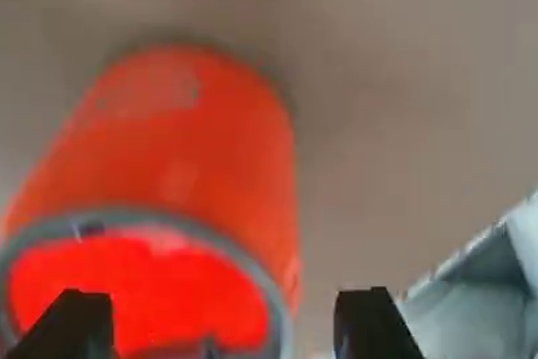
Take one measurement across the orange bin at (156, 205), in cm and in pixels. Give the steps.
True size ≈ 20.5 cm
Edge pixels: (132, 357), (151, 48)
Size in pixels = √((151 − 132)² + (357 − 48)²) = 310 px
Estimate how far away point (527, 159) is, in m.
0.451
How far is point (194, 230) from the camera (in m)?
0.233
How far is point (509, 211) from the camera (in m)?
0.478
